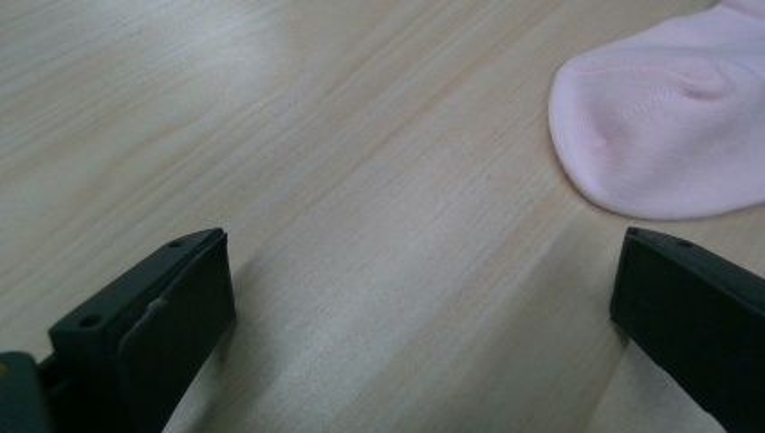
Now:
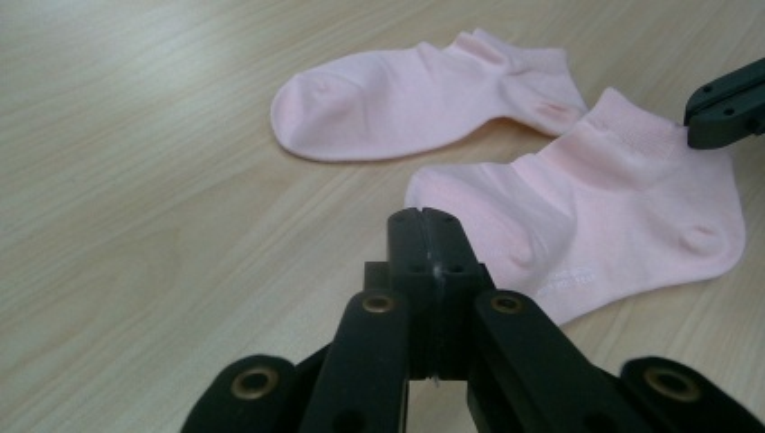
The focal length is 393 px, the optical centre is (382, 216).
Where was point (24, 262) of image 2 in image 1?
[135, 54]
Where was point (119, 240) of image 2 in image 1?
[234, 33]
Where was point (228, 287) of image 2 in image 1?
[366, 73]
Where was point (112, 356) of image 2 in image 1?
[244, 138]
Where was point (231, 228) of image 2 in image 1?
[360, 18]
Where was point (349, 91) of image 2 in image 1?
out of view
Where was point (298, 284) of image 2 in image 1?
[450, 69]
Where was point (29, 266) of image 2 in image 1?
[141, 57]
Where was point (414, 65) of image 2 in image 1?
out of view
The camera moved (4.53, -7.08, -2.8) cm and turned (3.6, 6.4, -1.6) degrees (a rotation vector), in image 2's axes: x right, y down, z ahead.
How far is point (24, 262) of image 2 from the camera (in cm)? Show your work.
In image 1: (135, 54)
Lens distortion: small
With the camera's turn undone = (135, 54) rotated by (-3.6, -6.4, 1.6) degrees = (81, 63)
Parallax in y = 63 - 262 = -199 px
Pixels from centre = 63 - 216 = -153 px
Depth = (focal length * move down - pixels from centre * move ahead) / parallax = (393 * (-7.08) - (-153) * (-2.8)) / (-199) = (-2782.44 - 428.4) / (-199) = -3210.84 / (-199) = 16.1 cm
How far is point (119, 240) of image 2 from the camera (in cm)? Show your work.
In image 1: (234, 33)
Lens distortion: small
With the camera's turn undone = (234, 33) rotated by (-3.6, -6.4, 1.6) degrees = (192, 49)
Parallax in y = 49 - 240 = -191 px
Pixels from centre = 49 - 216 = -167 px
Depth = (focal length * move down - pixels from centre * move ahead) / parallax = (393 * (-7.08) - (-167) * (-2.8)) / (-191) = (-2782.44 - 467.6) / (-191) = -3250.04 / (-191) = 17.0 cm
